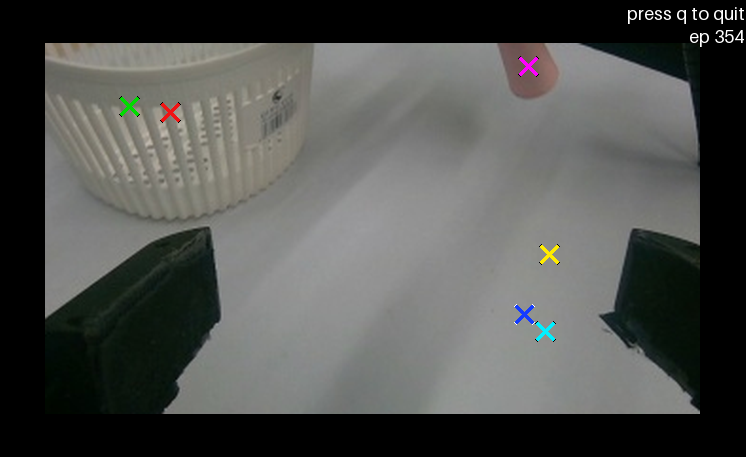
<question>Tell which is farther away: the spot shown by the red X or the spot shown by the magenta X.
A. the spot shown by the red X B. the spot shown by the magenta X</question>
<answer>B</answer>
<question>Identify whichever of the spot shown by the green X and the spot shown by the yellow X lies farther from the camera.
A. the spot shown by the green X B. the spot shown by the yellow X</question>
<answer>B</answer>
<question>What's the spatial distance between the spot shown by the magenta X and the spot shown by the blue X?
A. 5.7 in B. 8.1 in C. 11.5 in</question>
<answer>A</answer>
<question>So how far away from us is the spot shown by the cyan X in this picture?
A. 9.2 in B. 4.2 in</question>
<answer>A</answer>
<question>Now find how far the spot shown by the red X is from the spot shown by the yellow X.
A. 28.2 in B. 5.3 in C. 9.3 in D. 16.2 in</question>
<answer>C</answer>
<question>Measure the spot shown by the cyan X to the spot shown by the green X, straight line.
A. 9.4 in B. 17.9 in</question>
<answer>A</answer>
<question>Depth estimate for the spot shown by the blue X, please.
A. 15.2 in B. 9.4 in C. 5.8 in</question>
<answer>B</answer>
